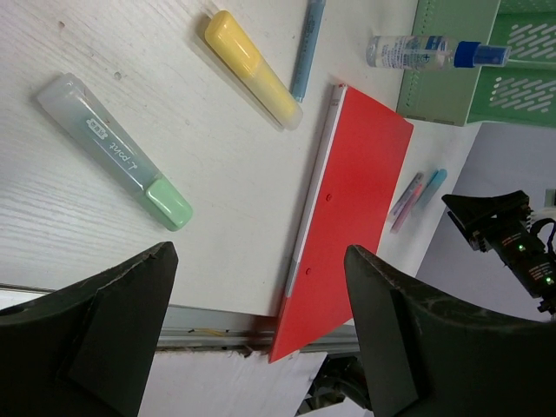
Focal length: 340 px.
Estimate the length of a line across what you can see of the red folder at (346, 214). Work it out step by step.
Physical size ≈ 31.6 cm
Edges: (316, 339), (375, 101)
Size in the image = √((375 − 316)² + (339 − 101)²) = 245 px
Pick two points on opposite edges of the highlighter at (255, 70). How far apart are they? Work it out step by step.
Physical size ≈ 2.3 cm
Edges: (242, 81), (266, 62)
Size in the image = √((266 − 242)² + (81 − 62)²) = 31 px
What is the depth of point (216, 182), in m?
0.272
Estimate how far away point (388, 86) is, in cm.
42.5
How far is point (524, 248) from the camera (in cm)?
51.7
